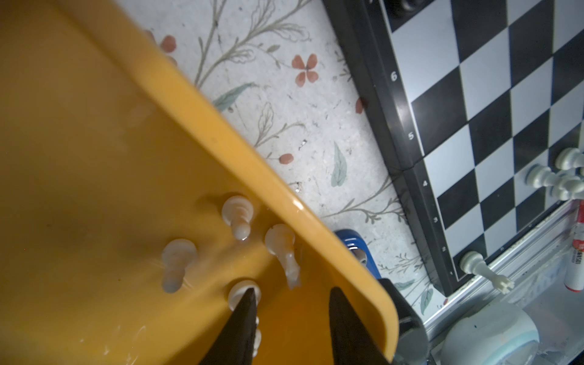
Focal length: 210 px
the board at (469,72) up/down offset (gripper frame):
Up: 88 mm.
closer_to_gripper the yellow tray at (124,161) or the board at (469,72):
The yellow tray.
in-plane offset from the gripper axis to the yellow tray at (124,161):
Left: 69 mm, up: 57 mm.
